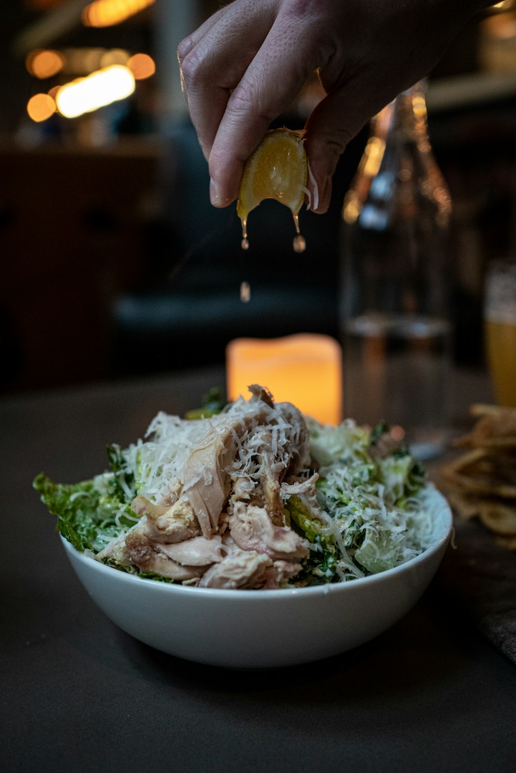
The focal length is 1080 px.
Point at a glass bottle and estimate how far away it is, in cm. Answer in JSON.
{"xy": [398, 280], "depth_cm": 85.6}
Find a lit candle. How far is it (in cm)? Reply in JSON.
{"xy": [289, 372], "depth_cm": 77.5}
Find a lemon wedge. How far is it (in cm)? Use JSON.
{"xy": [275, 178], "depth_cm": 50.5}
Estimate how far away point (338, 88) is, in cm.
50.9
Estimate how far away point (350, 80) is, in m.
0.505
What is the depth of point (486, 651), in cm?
48.4
